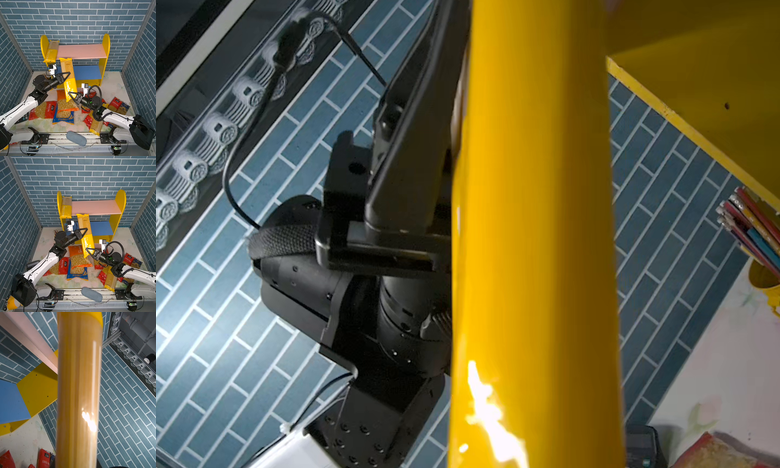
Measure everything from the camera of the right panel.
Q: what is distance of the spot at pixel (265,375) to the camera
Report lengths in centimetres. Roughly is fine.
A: Estimated at 66 cm.
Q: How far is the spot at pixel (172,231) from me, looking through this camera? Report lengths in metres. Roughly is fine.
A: 0.70 m.
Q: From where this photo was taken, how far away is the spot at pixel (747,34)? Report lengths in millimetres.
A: I'd say 325 mm.
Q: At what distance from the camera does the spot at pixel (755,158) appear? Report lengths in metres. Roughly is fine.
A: Approximately 0.30 m.
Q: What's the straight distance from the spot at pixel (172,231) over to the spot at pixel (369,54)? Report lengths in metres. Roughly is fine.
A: They're about 0.44 m apart.
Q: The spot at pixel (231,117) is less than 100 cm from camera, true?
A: Yes.
